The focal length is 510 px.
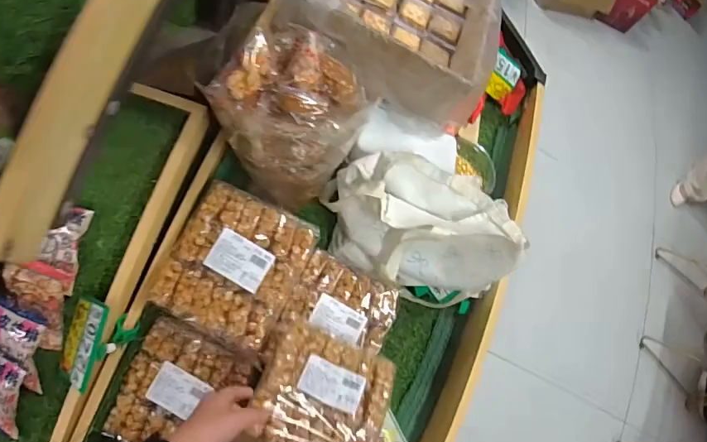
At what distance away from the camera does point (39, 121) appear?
9.87 inches

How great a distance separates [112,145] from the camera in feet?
2.12

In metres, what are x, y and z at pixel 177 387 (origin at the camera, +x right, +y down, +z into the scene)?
(-0.239, 0.229, 0.643)

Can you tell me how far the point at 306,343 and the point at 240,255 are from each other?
0.487 feet

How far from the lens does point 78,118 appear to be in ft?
0.95

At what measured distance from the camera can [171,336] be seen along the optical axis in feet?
2.20

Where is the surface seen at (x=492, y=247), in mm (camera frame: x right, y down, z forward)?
(209, 33, 738)

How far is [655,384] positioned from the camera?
175.1 cm

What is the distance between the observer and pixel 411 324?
85.1 centimetres

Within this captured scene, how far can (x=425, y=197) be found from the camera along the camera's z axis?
79.4cm

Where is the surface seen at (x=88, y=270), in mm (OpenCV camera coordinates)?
(-358, 62, 621)

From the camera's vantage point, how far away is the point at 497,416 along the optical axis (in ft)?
4.72

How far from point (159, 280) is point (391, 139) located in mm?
425

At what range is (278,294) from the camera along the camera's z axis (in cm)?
68.4

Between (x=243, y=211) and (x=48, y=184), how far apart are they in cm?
41.2
